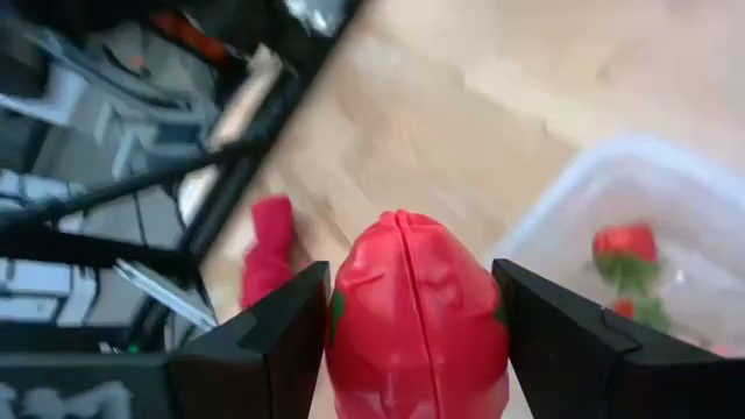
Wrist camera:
distance, fingertips to the strawberry at (624,244): 16.2 centimetres
